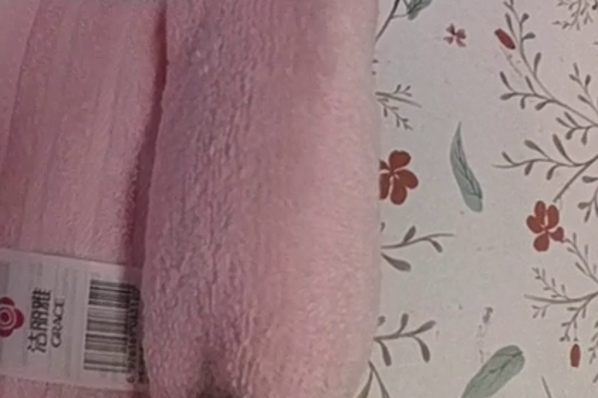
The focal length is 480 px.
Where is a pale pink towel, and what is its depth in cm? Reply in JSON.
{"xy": [263, 232], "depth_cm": 8.6}
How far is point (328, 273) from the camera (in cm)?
8.5
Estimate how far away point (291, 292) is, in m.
0.083
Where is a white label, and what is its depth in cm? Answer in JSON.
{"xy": [61, 323], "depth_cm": 10.5}
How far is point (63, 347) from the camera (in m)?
0.103
